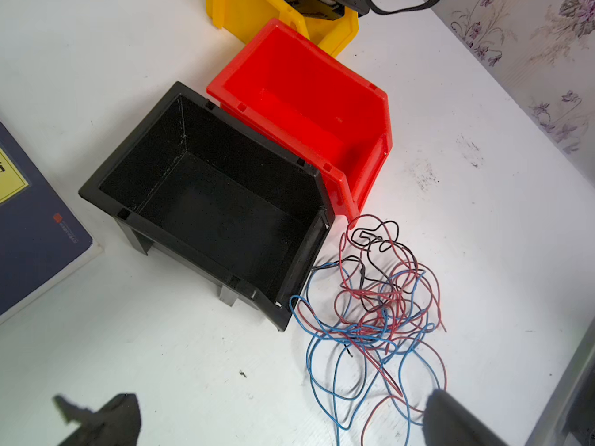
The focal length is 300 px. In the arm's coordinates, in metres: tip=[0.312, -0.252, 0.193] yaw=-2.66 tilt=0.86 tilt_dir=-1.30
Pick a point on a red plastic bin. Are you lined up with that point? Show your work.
Red plastic bin: at (286, 88)
Spot straight below the gripper: (233, 375)
Offset right in the image ≈ 0.042 m
Offset up in the image ≈ 0.288 m
Image right, in the arm's axes = (cos(yaw), sin(yaw)) = (cos(-2.66), sin(-2.66)) = (-0.886, -0.463)
Image up, in the arm's axes = (-sin(yaw), cos(yaw)) = (0.463, -0.886)
Move = offset right * image right + offset up * image up = 0.042 * (-0.886, -0.463) + 0.288 * (0.463, -0.886) = (0.096, -0.275) m
Target = tip + move = (0.312, -0.252) + (0.096, -0.275) = (0.408, -0.527) m
Length of the move = sqrt(0.096^2 + (-0.275)^2) = 0.291 m
Lined up (within 0.02 m)? 0.291 >= 0.02, so no
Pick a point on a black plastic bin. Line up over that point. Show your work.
Black plastic bin: at (206, 189)
Spot straight below the gripper: (233, 375)
Offset right in the image ≈ -0.037 m
Offset up in the image ≈ 0.165 m
Image right, in the arm's axes = (cos(yaw), sin(yaw)) = (cos(-2.66), sin(-2.66)) = (-0.886, -0.463)
Image up, in the arm's axes = (-sin(yaw), cos(yaw)) = (0.463, -0.886)
Move = offset right * image right + offset up * image up = -0.037 * (-0.886, -0.463) + 0.165 * (0.463, -0.886) = (0.109, -0.129) m
Target = tip + move = (0.312, -0.252) + (0.109, -0.129) = (0.421, -0.381) m
Length of the move = sqrt(0.109^2 + (-0.129)^2) = 0.169 m
Already lined up (within 0.02 m)? 0.169 >= 0.02, so no
